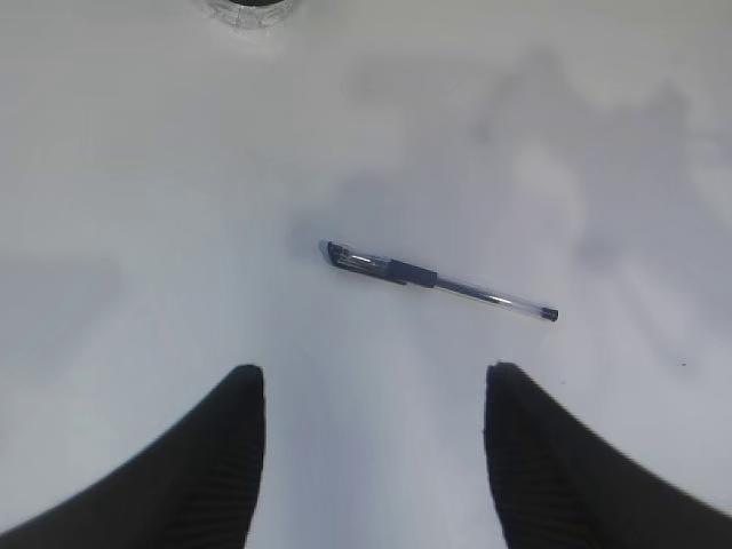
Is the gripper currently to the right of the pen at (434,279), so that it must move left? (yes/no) No
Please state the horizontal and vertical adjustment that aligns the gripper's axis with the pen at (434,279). 4 cm to the right / 6 cm down
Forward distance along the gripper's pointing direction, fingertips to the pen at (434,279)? About 21 cm
